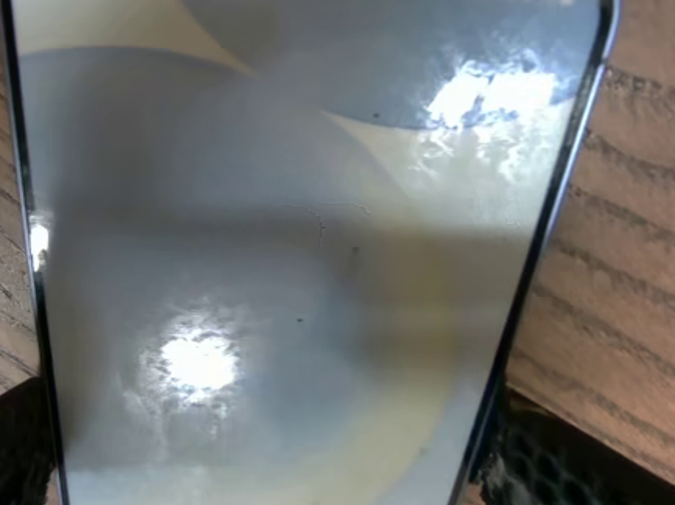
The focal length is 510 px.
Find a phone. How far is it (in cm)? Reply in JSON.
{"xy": [299, 114], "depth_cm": 6.7}
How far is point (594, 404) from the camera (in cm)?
9.3
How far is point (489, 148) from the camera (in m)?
0.069
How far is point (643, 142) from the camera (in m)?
0.073
